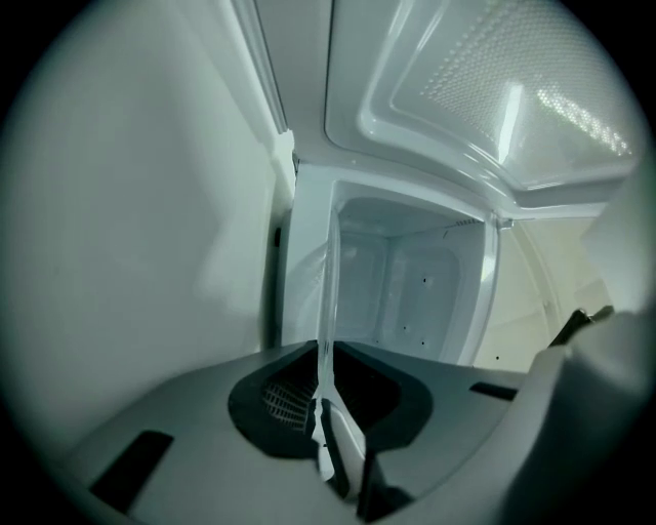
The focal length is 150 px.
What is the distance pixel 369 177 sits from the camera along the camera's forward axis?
0.109 metres

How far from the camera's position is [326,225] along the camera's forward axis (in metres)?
0.108

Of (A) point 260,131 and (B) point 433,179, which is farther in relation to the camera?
(B) point 433,179

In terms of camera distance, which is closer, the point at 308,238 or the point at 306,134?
the point at 306,134

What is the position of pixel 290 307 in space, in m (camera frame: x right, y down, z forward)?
(-0.027, 0.032, 0.108)

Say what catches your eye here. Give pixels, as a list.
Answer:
- plate (328, 298)

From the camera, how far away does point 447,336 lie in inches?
6.63

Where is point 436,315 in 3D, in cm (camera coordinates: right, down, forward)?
(17.4, 8.4, 21.3)

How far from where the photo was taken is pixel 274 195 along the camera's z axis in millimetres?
113

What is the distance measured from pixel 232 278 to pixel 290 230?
0.050 m

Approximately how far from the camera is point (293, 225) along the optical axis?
105 millimetres

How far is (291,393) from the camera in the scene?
0.233ft

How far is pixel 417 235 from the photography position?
0.271 meters

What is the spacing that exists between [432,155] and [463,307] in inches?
6.96

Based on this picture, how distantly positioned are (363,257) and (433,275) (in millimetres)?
180

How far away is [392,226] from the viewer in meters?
0.286

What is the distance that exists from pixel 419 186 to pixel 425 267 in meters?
0.193

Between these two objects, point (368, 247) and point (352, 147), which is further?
point (368, 247)
